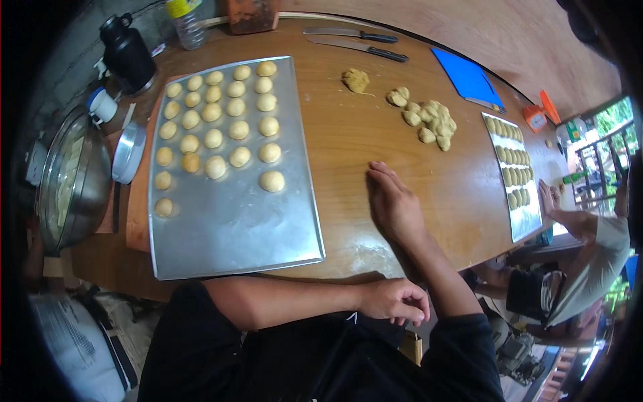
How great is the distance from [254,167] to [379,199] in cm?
23.1

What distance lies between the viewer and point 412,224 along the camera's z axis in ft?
1.09

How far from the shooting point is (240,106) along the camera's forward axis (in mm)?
334

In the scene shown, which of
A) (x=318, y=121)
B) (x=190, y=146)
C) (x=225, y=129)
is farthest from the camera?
(x=318, y=121)

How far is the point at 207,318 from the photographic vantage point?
234mm

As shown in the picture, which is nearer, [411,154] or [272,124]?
[272,124]

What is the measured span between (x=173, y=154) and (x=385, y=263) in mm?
468

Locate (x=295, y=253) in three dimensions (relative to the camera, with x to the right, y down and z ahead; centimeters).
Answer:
(-5.7, 8.3, 32.0)

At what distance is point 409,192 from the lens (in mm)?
348

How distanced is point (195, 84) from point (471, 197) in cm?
71.7

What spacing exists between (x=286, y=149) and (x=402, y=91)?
329 mm

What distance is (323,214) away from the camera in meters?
0.36

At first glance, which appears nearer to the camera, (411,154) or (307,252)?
(307,252)

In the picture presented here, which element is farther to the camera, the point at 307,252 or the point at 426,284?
the point at 426,284

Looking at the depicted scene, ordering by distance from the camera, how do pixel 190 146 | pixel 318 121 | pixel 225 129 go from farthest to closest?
1. pixel 318 121
2. pixel 225 129
3. pixel 190 146

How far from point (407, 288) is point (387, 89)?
45.6cm

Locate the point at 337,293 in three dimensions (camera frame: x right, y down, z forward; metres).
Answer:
(0.010, 0.138, 0.290)

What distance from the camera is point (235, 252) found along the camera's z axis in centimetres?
30.7

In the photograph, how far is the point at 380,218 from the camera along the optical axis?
36.8 centimetres

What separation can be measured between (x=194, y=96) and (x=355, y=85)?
1.180ft

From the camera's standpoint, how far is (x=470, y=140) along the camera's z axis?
0.49 meters

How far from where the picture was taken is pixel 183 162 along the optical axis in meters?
0.29

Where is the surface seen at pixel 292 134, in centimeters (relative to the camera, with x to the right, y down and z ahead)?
(-7.0, -12.2, 35.9)
